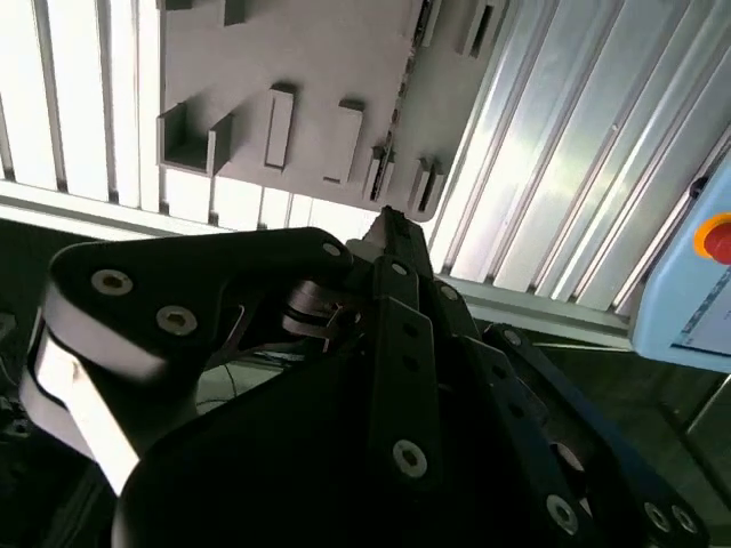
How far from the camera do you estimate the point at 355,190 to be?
343 mm

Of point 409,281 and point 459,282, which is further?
point 459,282

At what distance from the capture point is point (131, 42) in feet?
0.986

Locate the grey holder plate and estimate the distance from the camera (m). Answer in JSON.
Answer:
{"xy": [298, 58], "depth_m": 0.297}

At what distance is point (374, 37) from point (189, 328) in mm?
269

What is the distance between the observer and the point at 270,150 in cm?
32.1

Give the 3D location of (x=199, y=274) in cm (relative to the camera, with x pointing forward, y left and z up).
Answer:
(8.8, 3.2, -0.1)

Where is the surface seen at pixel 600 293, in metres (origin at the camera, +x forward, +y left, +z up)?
(0.397, -0.208, -0.021)

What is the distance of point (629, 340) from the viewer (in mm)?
400

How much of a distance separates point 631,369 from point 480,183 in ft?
4.307

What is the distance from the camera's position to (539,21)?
28.7cm

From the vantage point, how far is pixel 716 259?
1.050 feet

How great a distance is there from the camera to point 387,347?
0.291 ft

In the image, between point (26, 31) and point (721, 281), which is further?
point (721, 281)

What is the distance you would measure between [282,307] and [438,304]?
0.135ft

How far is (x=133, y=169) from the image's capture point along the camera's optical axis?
34.8 centimetres

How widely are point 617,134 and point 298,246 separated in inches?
12.05

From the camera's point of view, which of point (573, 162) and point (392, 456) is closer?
point (392, 456)

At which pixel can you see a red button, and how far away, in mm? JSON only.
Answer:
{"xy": [714, 240], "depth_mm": 317}
